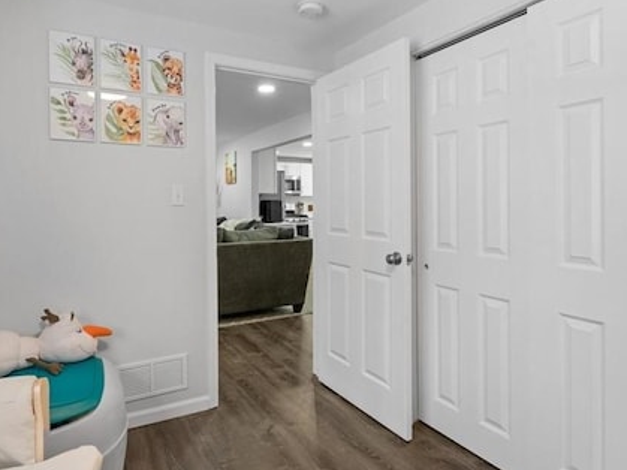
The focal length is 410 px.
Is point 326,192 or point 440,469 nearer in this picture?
point 440,469

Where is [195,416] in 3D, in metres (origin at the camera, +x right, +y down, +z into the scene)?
(-0.68, 1.02, 2.37)

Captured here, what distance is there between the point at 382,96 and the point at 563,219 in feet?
3.38

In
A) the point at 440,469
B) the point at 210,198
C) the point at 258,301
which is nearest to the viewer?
the point at 440,469

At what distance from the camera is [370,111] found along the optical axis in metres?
2.30

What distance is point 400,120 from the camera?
2.13 meters

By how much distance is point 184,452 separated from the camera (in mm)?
2022

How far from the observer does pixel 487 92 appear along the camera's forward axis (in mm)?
1948

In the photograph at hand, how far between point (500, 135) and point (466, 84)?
1.03ft

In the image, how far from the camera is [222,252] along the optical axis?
400 cm

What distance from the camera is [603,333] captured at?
1.62 m

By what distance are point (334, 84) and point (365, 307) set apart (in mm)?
1353

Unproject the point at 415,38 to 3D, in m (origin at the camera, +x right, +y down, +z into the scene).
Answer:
(0.54, -1.07, 2.25)

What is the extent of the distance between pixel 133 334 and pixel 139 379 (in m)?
0.25

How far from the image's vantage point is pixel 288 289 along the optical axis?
4.52 m

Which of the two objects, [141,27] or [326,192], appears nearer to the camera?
[141,27]

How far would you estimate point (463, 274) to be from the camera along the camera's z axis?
2.14 m

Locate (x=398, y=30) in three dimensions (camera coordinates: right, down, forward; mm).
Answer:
(473, -1167, 2353)

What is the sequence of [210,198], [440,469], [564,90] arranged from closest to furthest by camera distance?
[564,90] → [440,469] → [210,198]

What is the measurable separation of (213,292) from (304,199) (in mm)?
7295

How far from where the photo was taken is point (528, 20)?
174 cm

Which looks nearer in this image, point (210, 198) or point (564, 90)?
point (564, 90)

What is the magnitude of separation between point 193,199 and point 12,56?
115 cm
